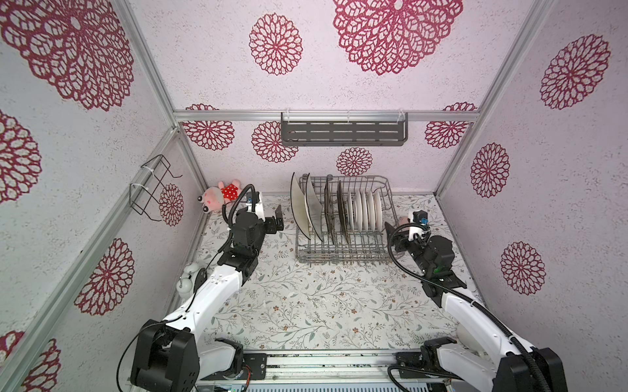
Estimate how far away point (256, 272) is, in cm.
96.3
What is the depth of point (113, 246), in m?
0.685
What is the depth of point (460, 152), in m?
1.066
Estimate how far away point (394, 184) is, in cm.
125.3
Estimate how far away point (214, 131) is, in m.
1.012
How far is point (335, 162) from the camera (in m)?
1.147
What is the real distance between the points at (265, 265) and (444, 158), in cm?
94.2
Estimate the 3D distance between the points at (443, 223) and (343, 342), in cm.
70.4
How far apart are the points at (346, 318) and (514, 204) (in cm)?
69.2
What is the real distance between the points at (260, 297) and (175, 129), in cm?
72.7
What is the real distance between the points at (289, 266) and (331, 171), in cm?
50.7
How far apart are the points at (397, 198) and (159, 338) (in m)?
1.102
